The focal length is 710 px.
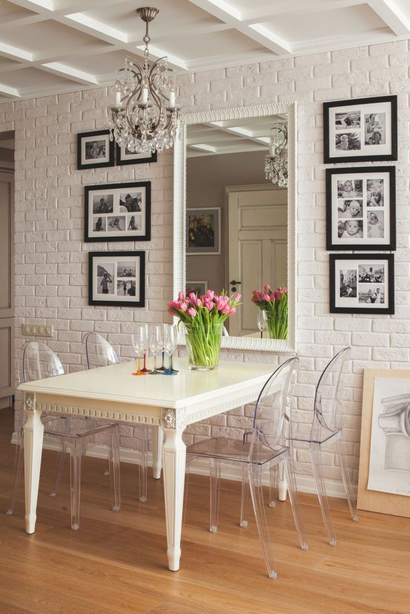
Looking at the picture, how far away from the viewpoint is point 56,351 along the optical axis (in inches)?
202

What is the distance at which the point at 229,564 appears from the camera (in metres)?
3.12

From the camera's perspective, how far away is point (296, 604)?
8.95 ft

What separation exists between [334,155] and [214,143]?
79 cm

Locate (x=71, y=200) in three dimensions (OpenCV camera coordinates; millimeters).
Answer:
(-945, -752, 5027)

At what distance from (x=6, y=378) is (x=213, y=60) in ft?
12.2

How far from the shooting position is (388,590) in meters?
2.85

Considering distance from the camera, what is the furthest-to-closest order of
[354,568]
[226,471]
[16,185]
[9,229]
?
[9,229], [16,185], [226,471], [354,568]

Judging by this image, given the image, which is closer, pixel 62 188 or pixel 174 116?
pixel 174 116

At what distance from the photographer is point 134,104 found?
133 inches

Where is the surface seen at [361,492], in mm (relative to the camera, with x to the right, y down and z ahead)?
(856, 1013, 3881)

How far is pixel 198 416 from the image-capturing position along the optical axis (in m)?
3.20

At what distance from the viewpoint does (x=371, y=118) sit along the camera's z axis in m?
3.92

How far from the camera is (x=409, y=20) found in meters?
3.68

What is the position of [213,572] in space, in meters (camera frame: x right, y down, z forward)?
(0.04, 1.13, 3.04)

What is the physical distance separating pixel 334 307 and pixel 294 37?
5.02 ft

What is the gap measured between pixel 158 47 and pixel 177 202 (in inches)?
36.7

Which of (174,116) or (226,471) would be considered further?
(226,471)

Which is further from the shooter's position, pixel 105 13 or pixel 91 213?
pixel 91 213

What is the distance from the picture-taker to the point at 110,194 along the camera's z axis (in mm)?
4836

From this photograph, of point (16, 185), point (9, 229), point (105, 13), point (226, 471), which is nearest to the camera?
point (105, 13)

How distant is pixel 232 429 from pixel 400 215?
1660 millimetres

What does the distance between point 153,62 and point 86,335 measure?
5.76 ft
